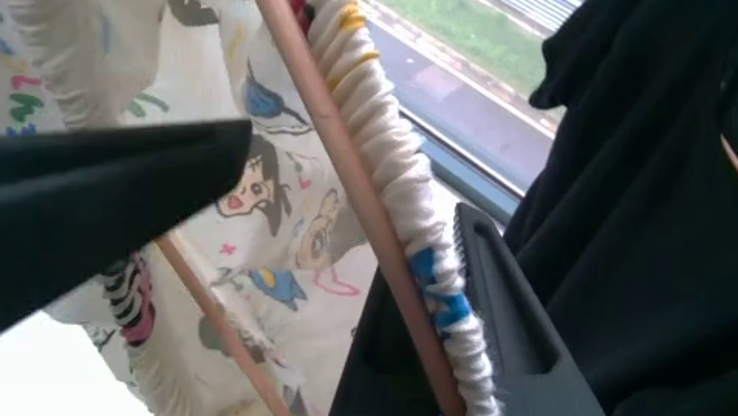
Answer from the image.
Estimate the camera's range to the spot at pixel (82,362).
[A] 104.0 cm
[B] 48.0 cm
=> [A] 104.0 cm
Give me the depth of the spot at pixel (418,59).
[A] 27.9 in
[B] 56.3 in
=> [B] 56.3 in
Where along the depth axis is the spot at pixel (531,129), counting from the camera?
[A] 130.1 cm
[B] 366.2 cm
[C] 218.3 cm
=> [A] 130.1 cm
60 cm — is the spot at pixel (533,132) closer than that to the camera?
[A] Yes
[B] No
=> [B] No
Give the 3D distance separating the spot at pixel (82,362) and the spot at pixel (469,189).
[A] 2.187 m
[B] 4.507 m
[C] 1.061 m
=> [C] 1.061 m
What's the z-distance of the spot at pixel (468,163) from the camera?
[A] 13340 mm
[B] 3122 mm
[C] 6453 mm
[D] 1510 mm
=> [D] 1510 mm
